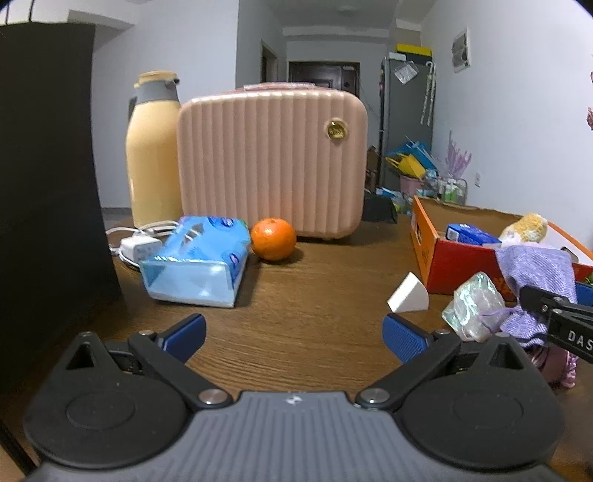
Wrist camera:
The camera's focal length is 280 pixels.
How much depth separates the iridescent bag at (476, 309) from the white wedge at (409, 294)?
~62 mm.
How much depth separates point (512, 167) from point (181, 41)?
~1008 mm.
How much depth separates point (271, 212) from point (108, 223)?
~2316 mm.
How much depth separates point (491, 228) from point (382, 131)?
~2284 mm.
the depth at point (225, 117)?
~380 mm.
